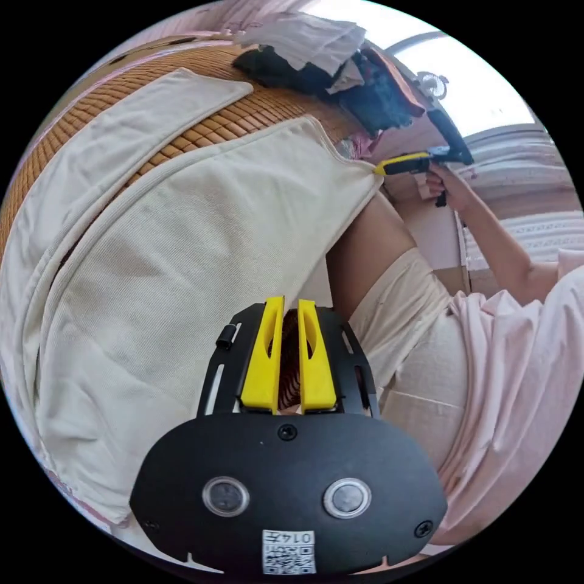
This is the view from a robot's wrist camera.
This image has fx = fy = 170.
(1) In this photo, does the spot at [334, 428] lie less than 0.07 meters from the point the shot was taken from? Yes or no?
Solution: yes
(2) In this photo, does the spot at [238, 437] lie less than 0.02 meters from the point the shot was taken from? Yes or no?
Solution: no
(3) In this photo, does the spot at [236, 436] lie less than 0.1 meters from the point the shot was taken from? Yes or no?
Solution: yes
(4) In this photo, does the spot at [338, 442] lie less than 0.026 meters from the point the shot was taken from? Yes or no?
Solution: no
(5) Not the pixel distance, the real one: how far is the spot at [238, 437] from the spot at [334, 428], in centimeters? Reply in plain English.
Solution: distance from the spot at [238, 437] to the spot at [334, 428] is roughly 3.2 centimeters
